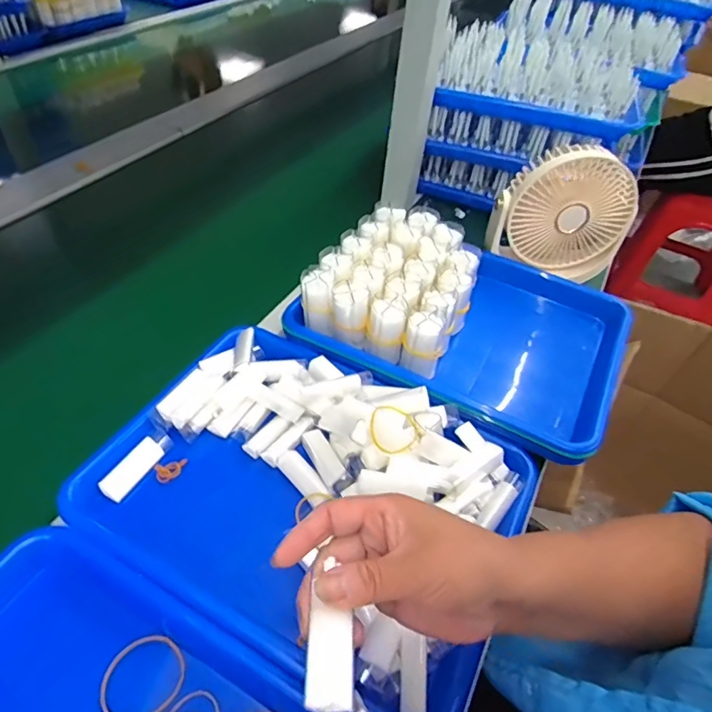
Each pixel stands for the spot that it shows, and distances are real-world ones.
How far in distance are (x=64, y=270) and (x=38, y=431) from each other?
0.223 m

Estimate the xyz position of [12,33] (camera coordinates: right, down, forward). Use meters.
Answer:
(-0.704, -0.661, 1.036)

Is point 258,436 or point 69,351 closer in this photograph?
point 258,436

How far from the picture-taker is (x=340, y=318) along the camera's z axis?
0.497 m

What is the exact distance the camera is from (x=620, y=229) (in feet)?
2.026

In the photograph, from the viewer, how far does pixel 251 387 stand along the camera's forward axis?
1.575ft

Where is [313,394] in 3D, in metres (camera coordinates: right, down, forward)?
(-0.040, 0.036, 0.474)

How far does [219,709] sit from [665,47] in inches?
41.38

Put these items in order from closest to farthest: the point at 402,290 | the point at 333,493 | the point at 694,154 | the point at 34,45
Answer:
the point at 333,493 → the point at 402,290 → the point at 34,45 → the point at 694,154

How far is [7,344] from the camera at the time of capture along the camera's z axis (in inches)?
26.47

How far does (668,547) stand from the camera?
1.067 ft

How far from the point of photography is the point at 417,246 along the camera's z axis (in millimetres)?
549

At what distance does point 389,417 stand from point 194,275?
430mm

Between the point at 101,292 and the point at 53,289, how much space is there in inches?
2.34

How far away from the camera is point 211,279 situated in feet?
2.395

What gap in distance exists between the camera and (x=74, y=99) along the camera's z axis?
123.8cm

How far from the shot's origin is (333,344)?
1.671 feet

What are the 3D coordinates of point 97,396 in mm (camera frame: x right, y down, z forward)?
(-369, 59, 723)

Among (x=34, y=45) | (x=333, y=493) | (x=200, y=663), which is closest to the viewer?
(x=200, y=663)

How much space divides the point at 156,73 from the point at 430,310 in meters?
1.993

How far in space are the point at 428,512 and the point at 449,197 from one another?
23.54 inches

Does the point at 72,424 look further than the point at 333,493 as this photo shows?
Yes

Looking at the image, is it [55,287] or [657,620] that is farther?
[55,287]
